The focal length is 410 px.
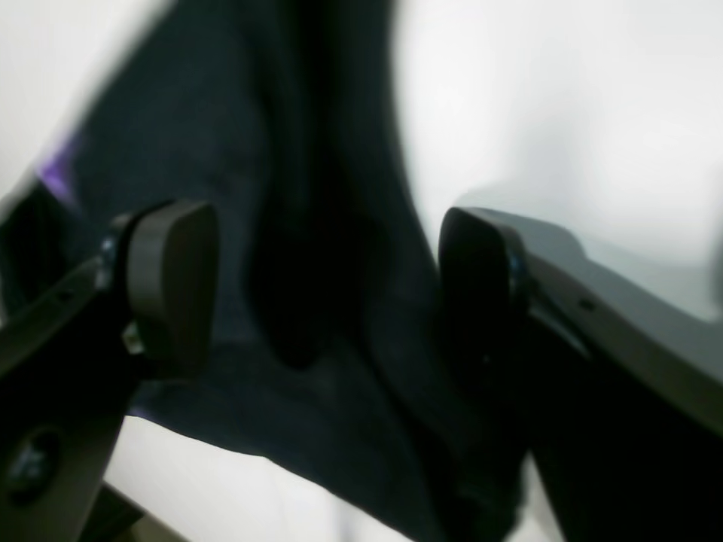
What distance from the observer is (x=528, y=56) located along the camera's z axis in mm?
102

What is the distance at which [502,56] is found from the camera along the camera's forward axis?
10.5cm

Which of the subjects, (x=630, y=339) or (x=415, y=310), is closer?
(x=630, y=339)

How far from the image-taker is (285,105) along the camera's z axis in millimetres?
131

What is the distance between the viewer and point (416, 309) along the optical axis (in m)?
0.113

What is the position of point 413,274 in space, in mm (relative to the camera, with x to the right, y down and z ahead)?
(13, 1, 112)

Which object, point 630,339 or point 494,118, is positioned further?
point 494,118

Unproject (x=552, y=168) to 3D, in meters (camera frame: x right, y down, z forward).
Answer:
(0.046, -0.025, 0.105)

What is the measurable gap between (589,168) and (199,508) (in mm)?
319

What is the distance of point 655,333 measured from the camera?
4.05 inches

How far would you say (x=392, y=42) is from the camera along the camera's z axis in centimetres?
11.8

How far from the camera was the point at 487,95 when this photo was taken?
0.359ft

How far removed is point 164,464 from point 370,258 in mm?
286

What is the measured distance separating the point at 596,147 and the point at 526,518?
99 millimetres

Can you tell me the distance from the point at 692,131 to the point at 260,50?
0.383 ft

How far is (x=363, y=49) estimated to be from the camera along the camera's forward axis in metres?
0.121

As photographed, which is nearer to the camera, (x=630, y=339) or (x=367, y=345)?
(x=630, y=339)

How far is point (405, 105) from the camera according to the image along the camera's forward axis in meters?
0.121

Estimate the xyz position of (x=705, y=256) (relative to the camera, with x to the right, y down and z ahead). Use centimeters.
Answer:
(7.2, -0.3, 9.4)
